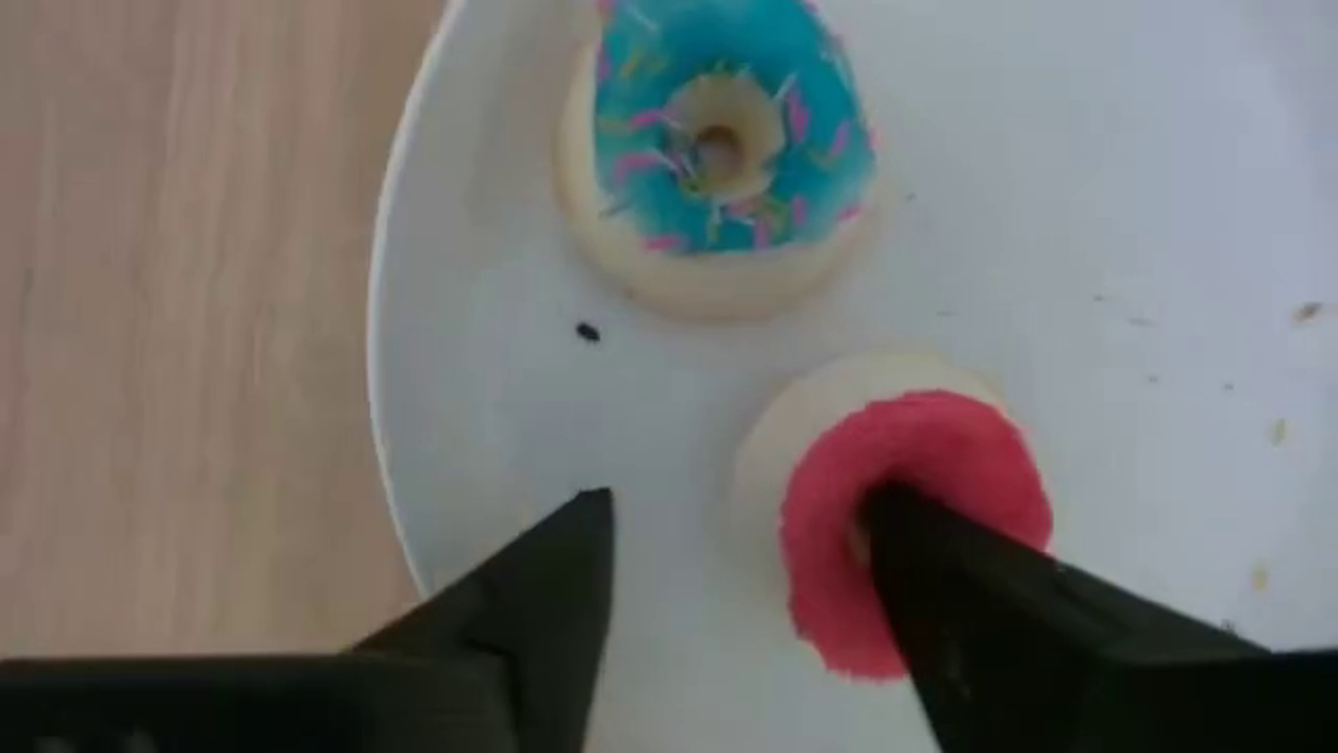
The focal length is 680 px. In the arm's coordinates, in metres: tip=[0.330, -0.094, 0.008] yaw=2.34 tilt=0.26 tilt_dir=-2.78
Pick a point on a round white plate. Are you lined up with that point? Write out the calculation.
Round white plate: pixel (1171, 233)
Where the gripper would land: (734, 496)
Error right in the picture ≈ 0.075 m
Error up in the picture ≈ 0.043 m
Picture right, in the arm's axes = (cos(yaw), sin(yaw)) = (cos(2.34), sin(2.34)) = (-0.696, 0.718)
Picture up, in the arm's axes = (-sin(yaw), cos(yaw)) = (-0.718, -0.696)
Move = error right * picture right + error up * picture up = 0.075 * (-0.696, 0.718) + 0.043 * (-0.718, -0.696) = (-0.083, 0.024) m
Goal = tip + move = (0.330, -0.094) + (-0.083, 0.024) = (0.247, -0.070) m
Distance to move = sqrt((-0.083)^2 + 0.024^2) = 0.086 m
Lined up (within 0.02 m)? 0.086 >= 0.02, so no
